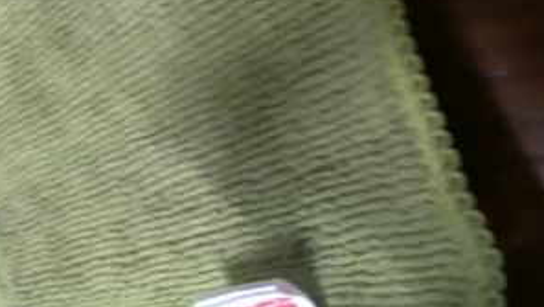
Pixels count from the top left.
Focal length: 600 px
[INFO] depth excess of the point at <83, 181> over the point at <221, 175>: 0.03 m
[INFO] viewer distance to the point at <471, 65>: 0.08 m
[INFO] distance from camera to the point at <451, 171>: 0.08 m
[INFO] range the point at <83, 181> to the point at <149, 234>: 0.02 m
